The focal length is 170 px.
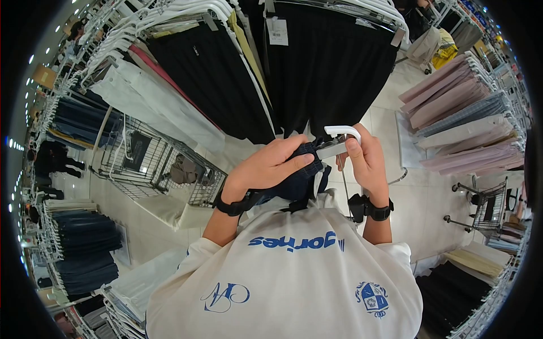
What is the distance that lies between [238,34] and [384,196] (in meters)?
0.537

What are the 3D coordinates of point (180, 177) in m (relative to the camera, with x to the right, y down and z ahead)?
(-0.571, 0.056, 0.973)

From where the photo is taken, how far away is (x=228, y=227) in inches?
12.88

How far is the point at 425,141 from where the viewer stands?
945 millimetres

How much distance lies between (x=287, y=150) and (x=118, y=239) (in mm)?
2300

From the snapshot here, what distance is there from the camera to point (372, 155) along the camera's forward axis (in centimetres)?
24.2

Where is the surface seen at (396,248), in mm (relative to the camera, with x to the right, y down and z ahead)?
(263, 170, 273)

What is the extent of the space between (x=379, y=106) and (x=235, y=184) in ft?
5.344

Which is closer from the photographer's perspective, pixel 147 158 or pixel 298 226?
pixel 298 226

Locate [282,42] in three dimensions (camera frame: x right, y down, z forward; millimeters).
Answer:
(27, -354, 393)

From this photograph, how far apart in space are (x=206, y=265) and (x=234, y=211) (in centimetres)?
11.4

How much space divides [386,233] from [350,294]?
0.208 metres

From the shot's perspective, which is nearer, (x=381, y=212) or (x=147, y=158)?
(x=381, y=212)

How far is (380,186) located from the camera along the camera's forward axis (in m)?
0.266

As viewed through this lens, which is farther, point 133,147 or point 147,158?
point 147,158

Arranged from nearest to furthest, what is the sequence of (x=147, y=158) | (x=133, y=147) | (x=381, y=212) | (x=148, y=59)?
(x=381, y=212) → (x=148, y=59) → (x=133, y=147) → (x=147, y=158)

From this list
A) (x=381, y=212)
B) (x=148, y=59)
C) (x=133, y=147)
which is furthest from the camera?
(x=133, y=147)

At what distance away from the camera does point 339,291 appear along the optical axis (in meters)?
0.181

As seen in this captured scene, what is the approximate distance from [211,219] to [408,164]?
1.667 meters

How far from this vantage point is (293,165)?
0.880 ft

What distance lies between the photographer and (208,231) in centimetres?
32.6

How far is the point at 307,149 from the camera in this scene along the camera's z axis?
264 millimetres

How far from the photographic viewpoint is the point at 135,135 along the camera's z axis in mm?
857
